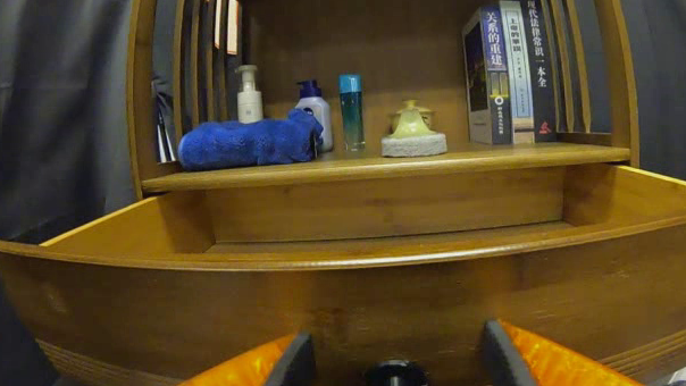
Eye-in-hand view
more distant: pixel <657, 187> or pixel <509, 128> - pixel <509, 128>
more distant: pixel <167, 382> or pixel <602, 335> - pixel <167, 382>
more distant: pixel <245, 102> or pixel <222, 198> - pixel <245, 102>
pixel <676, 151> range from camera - 90.4 cm
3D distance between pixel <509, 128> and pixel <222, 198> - 43.3 cm
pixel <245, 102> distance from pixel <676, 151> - 136.1 cm
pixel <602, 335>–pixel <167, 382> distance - 24.8 cm
